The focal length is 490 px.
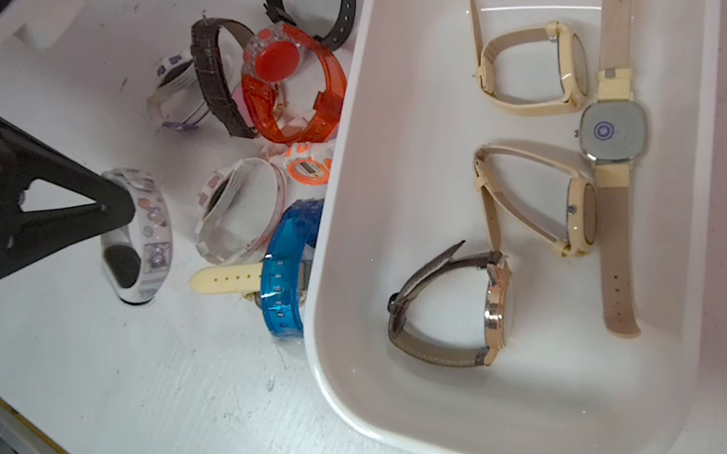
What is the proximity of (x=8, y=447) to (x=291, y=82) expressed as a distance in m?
0.309

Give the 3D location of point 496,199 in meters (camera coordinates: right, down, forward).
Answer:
(0.074, -0.014, 0.265)

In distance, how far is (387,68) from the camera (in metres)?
0.280

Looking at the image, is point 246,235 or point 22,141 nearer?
point 22,141

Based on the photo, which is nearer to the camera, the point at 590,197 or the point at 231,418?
the point at 590,197

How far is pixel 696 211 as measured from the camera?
0.609 ft

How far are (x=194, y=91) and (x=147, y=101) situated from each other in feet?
0.111

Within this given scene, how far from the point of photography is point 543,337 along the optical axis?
25.2cm

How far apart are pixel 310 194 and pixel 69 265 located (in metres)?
0.198

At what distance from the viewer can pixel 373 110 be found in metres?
0.271

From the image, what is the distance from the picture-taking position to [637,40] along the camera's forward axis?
0.255 meters

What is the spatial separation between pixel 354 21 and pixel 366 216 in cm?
13.7

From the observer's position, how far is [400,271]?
0.950 feet

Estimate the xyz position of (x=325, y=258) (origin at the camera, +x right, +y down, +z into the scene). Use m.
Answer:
(-0.017, 0.014, 0.246)

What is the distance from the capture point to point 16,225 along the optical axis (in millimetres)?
252

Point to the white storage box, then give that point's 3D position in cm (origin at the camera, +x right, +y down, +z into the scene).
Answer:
[406, 142], at (2.7, -4.9, 29.9)

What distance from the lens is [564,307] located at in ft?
0.822
